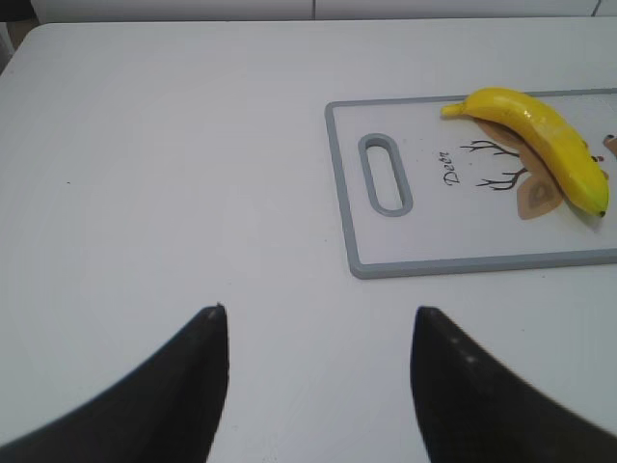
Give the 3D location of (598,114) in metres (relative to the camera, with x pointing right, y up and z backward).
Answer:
(0.316, 0.114, -0.526)

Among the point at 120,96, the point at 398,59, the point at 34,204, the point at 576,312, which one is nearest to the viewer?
the point at 576,312

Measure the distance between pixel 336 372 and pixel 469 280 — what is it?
0.449ft

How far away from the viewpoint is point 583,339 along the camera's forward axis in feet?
1.18

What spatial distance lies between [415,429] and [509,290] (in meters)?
0.14

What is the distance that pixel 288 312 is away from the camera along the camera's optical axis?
1.212 ft

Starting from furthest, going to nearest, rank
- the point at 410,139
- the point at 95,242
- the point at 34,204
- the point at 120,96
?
the point at 120,96
the point at 410,139
the point at 34,204
the point at 95,242

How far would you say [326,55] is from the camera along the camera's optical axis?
1.983ft

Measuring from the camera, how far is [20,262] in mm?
398

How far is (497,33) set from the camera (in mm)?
639

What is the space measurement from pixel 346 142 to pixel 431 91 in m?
0.14

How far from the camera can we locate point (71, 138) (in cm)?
49.8

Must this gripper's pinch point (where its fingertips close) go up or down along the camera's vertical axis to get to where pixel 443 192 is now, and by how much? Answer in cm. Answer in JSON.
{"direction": "up", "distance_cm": 5.7}

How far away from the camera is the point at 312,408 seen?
0.32 meters

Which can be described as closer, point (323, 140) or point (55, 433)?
point (55, 433)

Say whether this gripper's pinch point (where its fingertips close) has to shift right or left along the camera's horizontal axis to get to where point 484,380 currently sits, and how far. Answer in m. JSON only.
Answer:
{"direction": "right", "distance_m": 0.028}

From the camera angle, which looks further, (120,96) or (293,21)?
(293,21)

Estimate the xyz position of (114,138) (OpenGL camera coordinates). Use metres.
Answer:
(-0.206, 0.083, -0.498)

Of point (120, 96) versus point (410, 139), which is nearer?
point (410, 139)

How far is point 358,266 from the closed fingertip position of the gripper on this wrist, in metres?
0.27

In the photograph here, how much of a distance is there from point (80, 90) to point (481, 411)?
0.59m

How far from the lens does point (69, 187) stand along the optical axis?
0.45 meters

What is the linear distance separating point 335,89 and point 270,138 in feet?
0.37

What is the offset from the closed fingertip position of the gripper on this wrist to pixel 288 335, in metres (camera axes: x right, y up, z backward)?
(-0.019, -0.056, -0.237)

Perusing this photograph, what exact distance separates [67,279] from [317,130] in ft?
0.91

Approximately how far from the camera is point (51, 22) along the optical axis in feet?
2.19

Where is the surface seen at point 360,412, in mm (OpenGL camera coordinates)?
(33, -131, -322)
